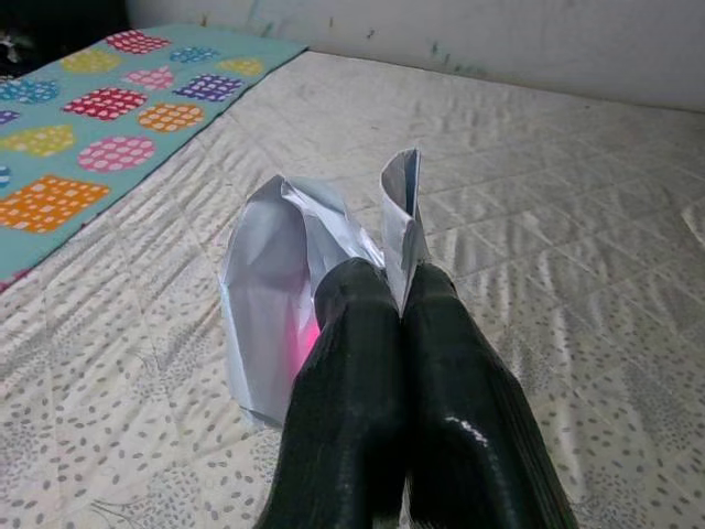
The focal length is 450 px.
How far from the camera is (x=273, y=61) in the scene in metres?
1.155

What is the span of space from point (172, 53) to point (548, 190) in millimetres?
955

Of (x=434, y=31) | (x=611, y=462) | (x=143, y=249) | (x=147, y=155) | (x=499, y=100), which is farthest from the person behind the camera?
(x=434, y=31)

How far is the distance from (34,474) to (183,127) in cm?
65.5

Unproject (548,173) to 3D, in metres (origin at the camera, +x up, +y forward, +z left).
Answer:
(0.163, 0.827, -0.360)

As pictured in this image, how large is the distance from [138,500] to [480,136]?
0.840m

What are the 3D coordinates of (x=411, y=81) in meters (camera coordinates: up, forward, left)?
(0.459, 1.139, -0.149)

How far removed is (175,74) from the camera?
1037 mm

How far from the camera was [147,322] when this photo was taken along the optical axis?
500 mm

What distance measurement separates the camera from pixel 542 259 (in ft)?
2.083

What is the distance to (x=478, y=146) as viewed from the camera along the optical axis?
0.891m

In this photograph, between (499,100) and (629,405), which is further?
(499,100)

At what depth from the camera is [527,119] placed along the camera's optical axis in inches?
39.72

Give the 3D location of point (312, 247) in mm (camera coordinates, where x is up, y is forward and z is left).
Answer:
(4, 121, 11)

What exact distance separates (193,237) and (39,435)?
0.294 meters

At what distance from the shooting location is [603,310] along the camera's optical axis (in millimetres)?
568

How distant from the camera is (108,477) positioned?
37.4cm

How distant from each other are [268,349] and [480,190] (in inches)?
27.45

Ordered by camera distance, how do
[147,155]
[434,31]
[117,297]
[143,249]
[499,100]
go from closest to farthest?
1. [117,297]
2. [143,249]
3. [147,155]
4. [499,100]
5. [434,31]

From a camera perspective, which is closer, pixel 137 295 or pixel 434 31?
pixel 137 295

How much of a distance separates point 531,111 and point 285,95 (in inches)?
22.36

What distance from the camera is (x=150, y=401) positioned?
42.8 centimetres

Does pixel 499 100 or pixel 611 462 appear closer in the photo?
pixel 611 462
